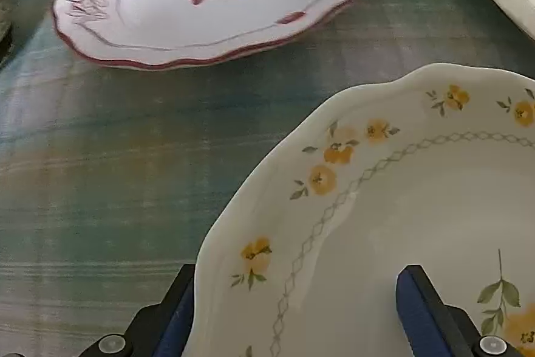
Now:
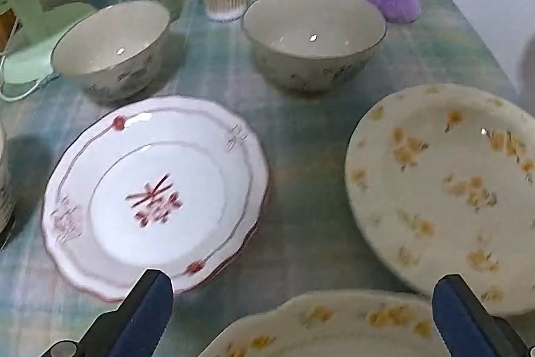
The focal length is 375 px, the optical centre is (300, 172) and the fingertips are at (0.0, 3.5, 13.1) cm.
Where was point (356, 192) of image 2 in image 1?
out of view
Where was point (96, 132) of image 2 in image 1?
out of view
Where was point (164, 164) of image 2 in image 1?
out of view
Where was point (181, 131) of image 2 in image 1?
out of view
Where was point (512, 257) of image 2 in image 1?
out of view
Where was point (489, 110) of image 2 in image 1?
out of view
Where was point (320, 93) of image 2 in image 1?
out of view
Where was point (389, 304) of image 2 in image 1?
out of view
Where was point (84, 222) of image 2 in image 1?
[112, 7]
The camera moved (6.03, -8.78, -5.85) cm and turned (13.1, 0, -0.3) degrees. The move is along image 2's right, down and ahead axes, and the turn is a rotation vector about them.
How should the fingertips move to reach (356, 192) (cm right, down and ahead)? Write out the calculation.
In image 1: out of view, so can't triangulate
Estimated depth ~ 24.9 cm
Right of the camera = (x - centre x) * depth / focal length = (356 - 300) * 24.9 / 375 = 3.7 cm
Down from the camera = (y - centre y) * depth / focal length = (192 - 172) * 24.9 / 375 = 1.3 cm
From the fingertips = (right, down, depth) - fingertips = (3.7, 1.3, 24.9) - (0.0, 3.5, 13.1) = (3.7, -2.2, 11.8) cm
Between the fingers? no
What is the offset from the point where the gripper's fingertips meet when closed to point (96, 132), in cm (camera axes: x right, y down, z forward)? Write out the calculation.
In image 1: out of view, so can't triangulate
Estimated depth ~ 28.2 cm
Right of the camera ~ -17.2 cm
Down from the camera ~ -3.3 cm
From the fingertips = (right, down, depth) - fingertips = (-17.2, -3.3, 28.2) - (0.0, 3.5, 13.1) = (-17.2, -6.8, 15.1) cm
Between the fingers? no
